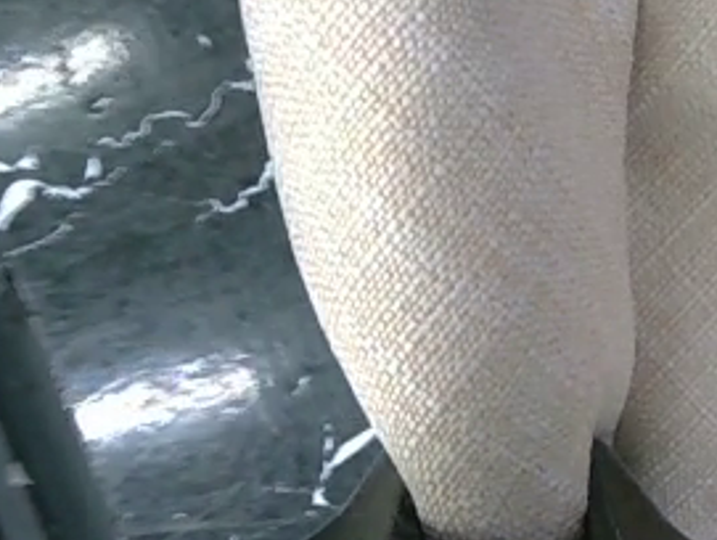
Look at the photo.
Guess how far the napkin seen at (461, 210) is from the lens.
A. 107 millimeters
B. 67 millimeters
A
Guess how far pixel (215, 11) is from the lens.
A. 80 millimeters
B. 163 millimeters
B
Guess how far pixel (130, 432) is from the lens.
A. 191 millimeters
B. 52 millimeters
C. 100 millimeters
D. 366 millimeters
A
